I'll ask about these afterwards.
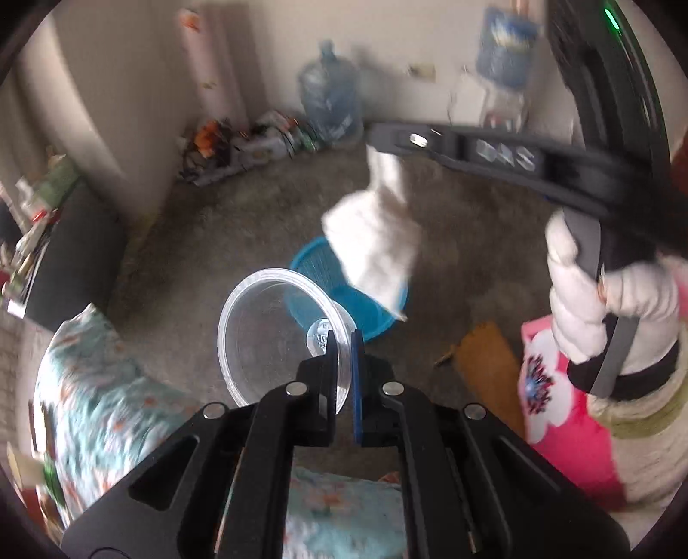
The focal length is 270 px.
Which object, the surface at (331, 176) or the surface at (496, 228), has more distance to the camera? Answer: I think the surface at (331, 176).
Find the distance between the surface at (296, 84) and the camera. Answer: 1.023 m or so.
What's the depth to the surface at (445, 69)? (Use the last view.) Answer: I'd say 0.907 m.
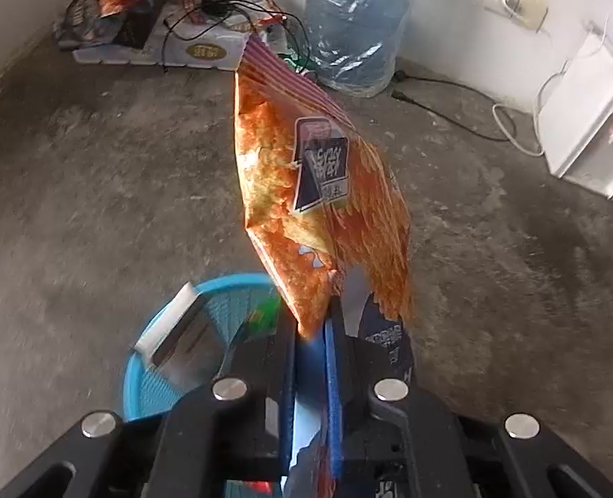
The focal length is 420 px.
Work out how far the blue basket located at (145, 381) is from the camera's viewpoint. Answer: The blue basket located at (145, 381) sits about 0.362 m away.
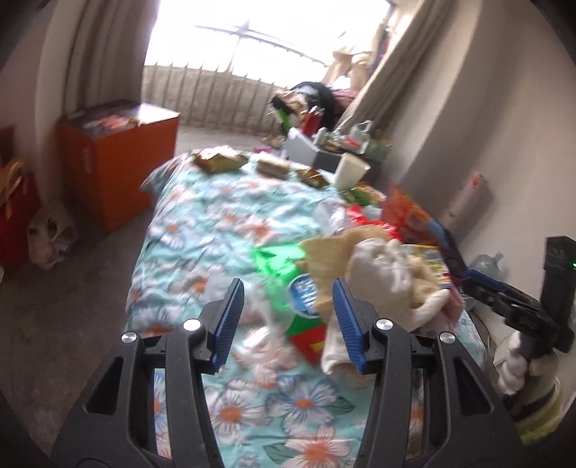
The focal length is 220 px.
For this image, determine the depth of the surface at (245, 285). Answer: The camera is 0.239 m from the surface at (245, 285).
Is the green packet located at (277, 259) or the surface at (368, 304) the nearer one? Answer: I'd say the surface at (368, 304).
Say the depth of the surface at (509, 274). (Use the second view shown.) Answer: 0.782 m.
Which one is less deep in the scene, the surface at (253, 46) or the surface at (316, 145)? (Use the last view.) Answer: It's the surface at (316, 145).
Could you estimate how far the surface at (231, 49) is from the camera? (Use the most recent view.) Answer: Around 1.520 m.
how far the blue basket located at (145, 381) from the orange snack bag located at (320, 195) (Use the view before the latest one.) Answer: My estimate is 0.321 m.
